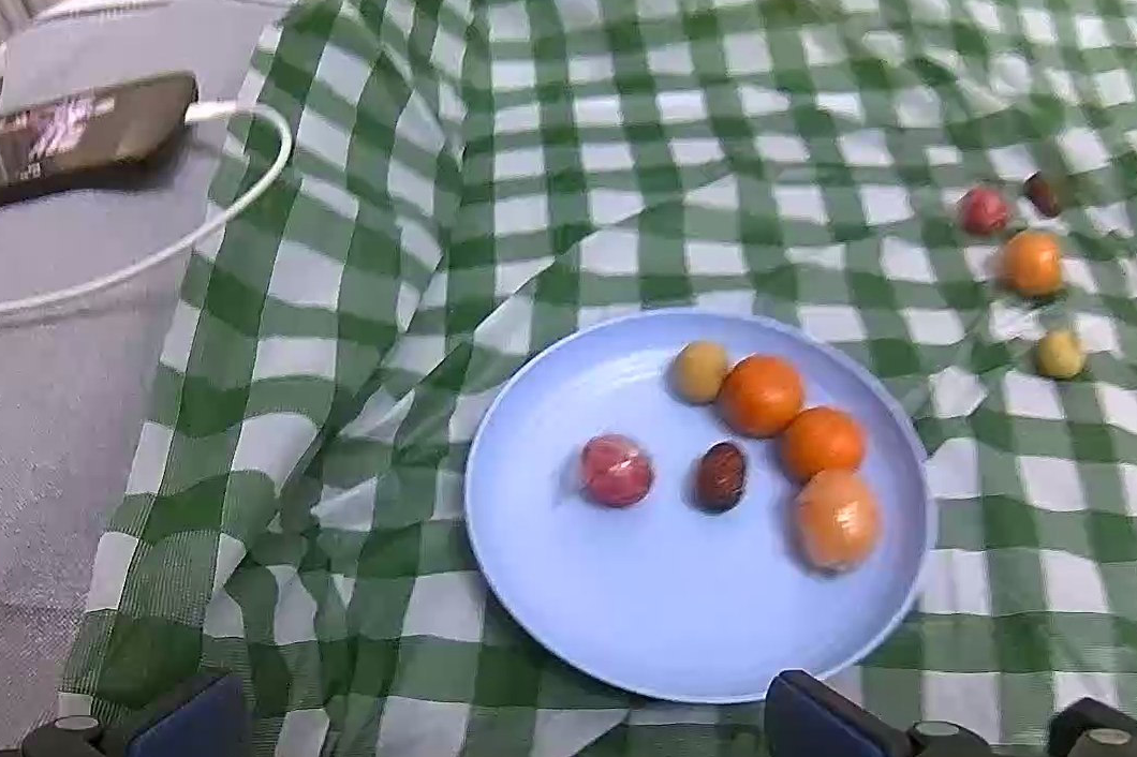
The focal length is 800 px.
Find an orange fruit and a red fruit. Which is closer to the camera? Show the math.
Orange fruit: pixel (758, 399), depth ~ 34.4 cm
Red fruit: pixel (985, 214), depth ~ 41.9 cm
Comparison: 34.4 < 41.9
Closer to the camera: orange fruit
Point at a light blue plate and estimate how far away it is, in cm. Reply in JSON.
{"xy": [675, 602], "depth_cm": 31.6}
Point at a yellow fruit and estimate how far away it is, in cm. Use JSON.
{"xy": [698, 369], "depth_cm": 36.3}
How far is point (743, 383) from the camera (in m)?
0.348
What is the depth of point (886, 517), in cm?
31.6
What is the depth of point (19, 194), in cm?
27.4
